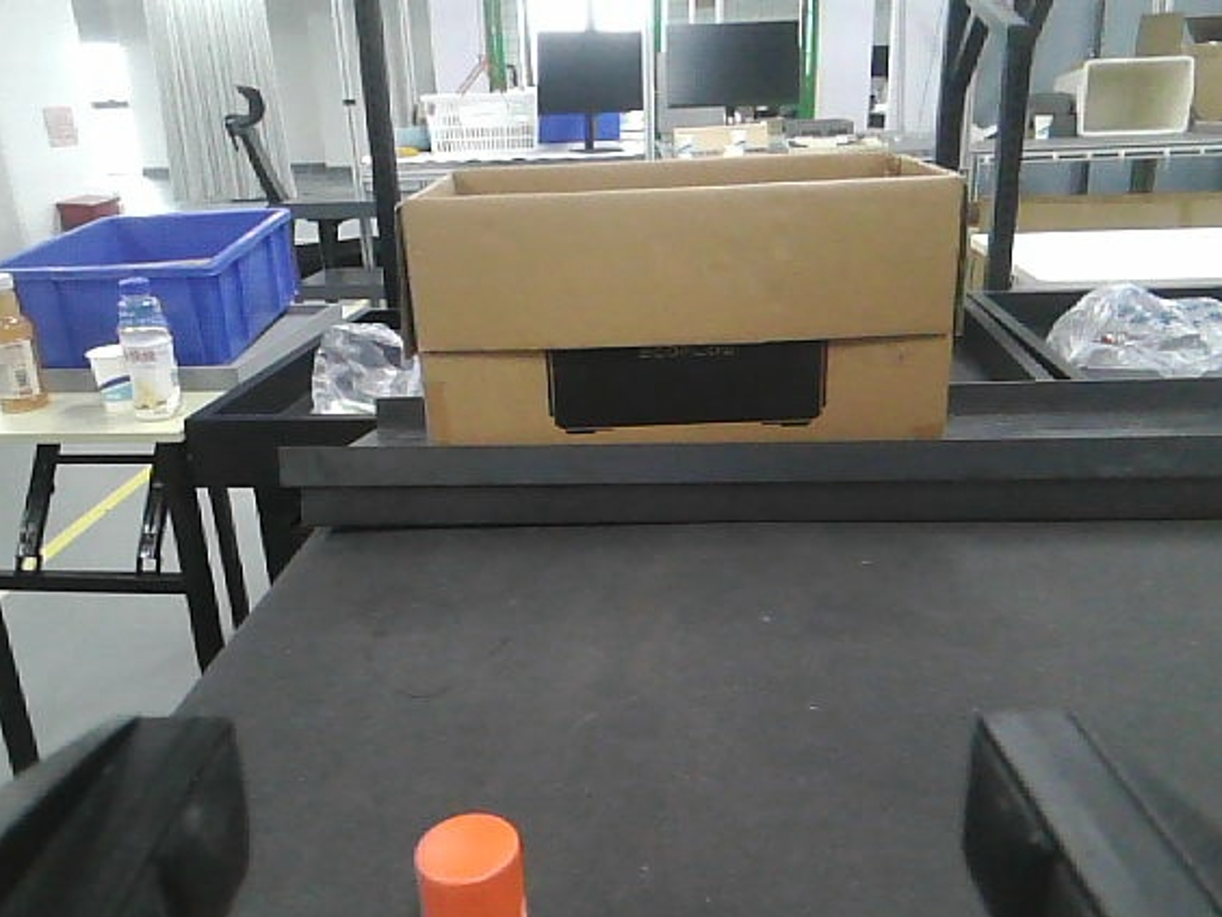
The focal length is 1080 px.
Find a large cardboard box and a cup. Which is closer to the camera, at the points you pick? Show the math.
Large cardboard box: at (757, 298), depth ≈ 89.9 cm
Cup: at (107, 358), depth ≈ 146.6 cm
Comparison: 89.9 < 146.6
Answer: large cardboard box
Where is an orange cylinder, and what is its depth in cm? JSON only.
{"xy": [469, 861], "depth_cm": 46.0}
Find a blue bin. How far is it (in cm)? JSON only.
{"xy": [217, 265], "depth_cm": 153.8}
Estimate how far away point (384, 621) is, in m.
0.826
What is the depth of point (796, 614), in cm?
79.9
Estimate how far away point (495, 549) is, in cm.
92.6
